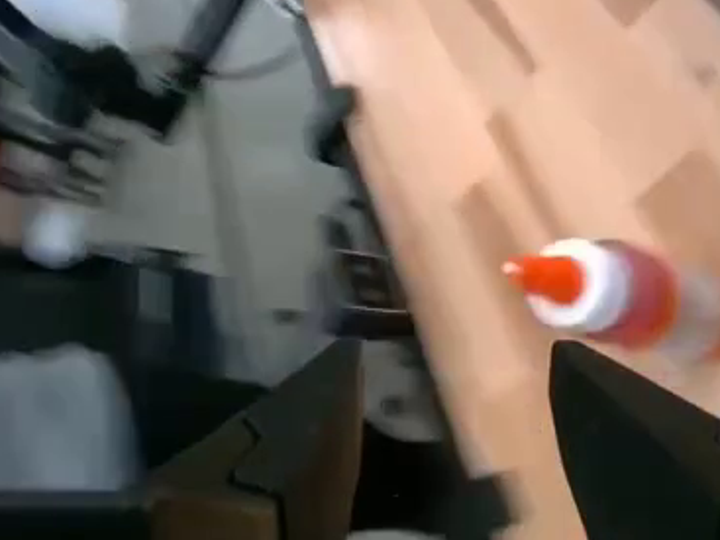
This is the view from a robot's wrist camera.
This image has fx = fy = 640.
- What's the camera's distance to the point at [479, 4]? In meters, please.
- 0.381 m
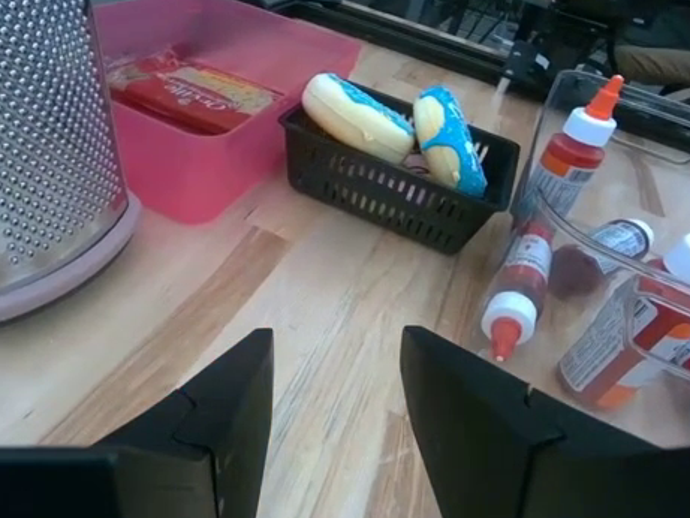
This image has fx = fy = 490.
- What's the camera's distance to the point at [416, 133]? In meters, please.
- 0.327 m
